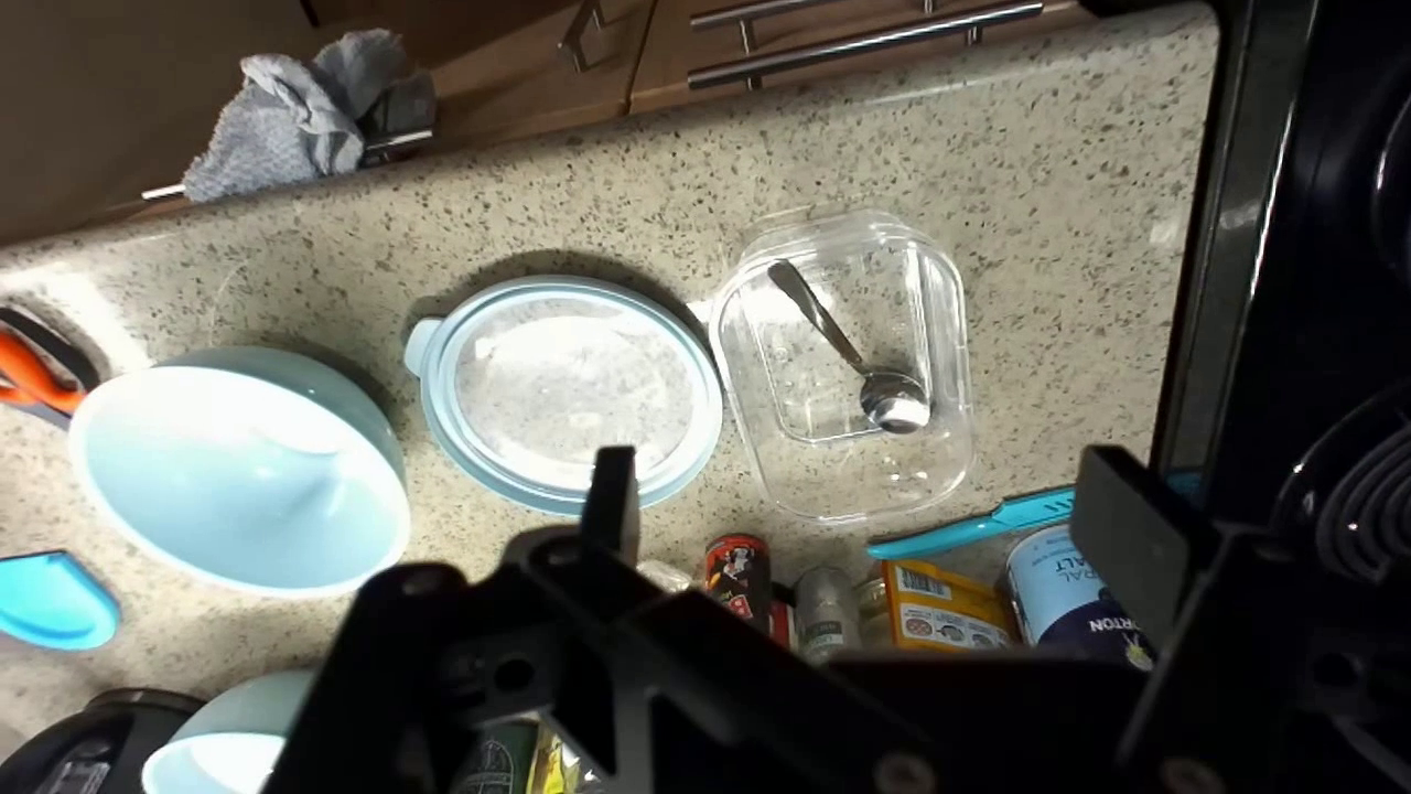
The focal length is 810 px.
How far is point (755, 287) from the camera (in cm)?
46.3
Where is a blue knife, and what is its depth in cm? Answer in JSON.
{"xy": [970, 533], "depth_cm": 58.4}
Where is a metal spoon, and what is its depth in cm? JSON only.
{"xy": [821, 314], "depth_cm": 41.4}
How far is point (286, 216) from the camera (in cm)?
44.3
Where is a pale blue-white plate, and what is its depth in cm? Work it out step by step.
Pixel: (573, 379)
Edges: (425, 412), (717, 375)
Apparent size = sqrt((717 - 425)^2 + (412 - 375)^2) = 294 px
Real size: about 18.5 cm
Depth = focal length * real size / apparent size = 810 * 18.5 / 294 = 51.0 cm
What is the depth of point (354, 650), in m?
0.094
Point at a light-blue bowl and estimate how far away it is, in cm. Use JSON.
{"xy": [244, 475], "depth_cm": 52.0}
